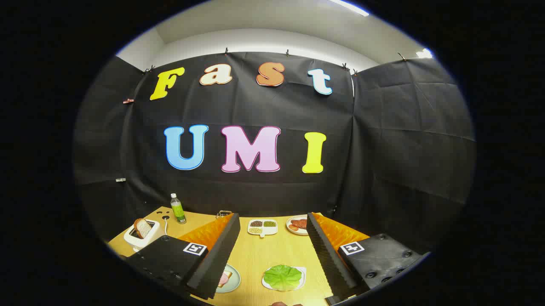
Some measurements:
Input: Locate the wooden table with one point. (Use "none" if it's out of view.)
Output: (255, 254)
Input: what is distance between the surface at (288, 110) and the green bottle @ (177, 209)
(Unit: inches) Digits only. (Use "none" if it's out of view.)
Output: 38.3
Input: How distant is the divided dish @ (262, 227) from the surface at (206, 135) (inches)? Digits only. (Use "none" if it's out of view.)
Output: 27.7
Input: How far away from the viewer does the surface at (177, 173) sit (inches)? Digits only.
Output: 30.3
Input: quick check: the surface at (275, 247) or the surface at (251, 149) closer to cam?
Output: surface at (275, 247)
